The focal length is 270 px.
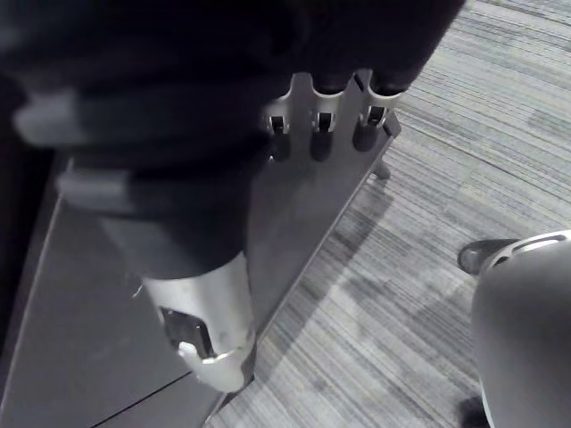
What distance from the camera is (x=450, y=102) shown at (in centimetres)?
59.8

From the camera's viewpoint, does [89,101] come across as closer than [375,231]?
Yes

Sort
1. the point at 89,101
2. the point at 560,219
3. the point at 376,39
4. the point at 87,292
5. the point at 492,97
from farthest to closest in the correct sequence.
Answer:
the point at 492,97 > the point at 560,219 > the point at 87,292 > the point at 376,39 > the point at 89,101

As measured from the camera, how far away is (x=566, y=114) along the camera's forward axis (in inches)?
19.54

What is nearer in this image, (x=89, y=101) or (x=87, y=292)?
(x=89, y=101)

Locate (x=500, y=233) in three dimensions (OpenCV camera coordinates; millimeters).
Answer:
(439, 22, 531)

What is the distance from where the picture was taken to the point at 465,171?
565 mm

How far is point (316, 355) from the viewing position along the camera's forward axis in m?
0.689

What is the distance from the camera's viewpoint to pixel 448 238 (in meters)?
0.571

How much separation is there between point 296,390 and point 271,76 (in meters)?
0.814

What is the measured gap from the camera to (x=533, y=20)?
21.07 inches

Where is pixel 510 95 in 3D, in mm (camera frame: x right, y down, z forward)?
(477, -259, 546)

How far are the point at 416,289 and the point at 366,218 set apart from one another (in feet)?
0.624

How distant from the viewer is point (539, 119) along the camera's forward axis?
51.6 cm

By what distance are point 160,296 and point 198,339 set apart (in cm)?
1.7

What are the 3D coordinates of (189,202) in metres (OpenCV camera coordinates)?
(-0.017, -0.004, 0.050)

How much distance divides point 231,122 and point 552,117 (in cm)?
72.7

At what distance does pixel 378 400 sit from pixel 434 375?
14.0 cm

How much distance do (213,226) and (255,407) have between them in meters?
0.898

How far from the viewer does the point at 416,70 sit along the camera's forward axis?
8.7 cm

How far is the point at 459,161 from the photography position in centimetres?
57.3

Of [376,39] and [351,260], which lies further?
[351,260]

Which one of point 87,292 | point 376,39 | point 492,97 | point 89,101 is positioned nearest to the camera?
point 89,101
